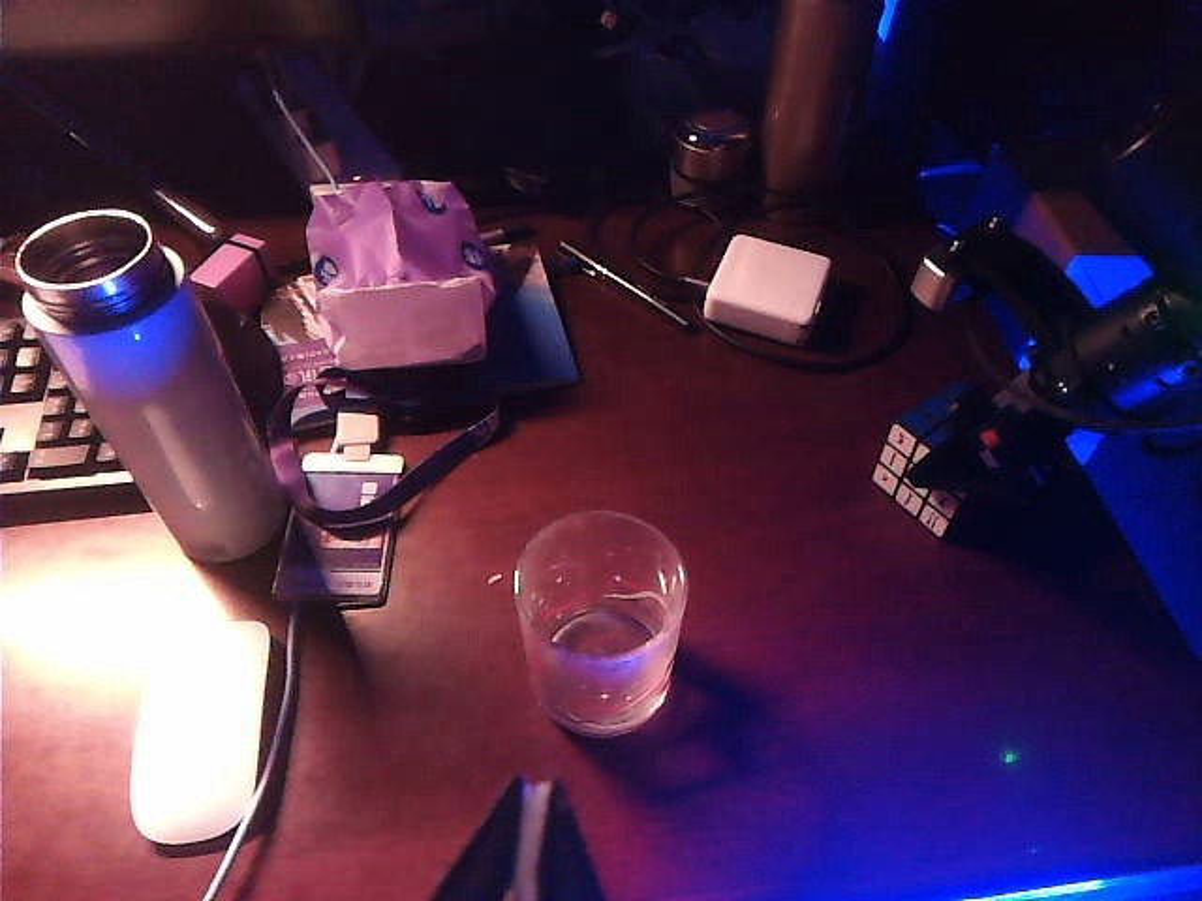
Pick the larger object: the white mouse or the tall bottle at x=126, y=333.
=> the tall bottle
how wide is the white mouse, more than 0.035 m?
=> yes
How far would I have to move to get from the white mouse at x=194, y=768 to the tall bottle at x=126, y=333 in a straight line?
=> 0.21 m
From the camera, how far is the white mouse?
=> 0.41 m
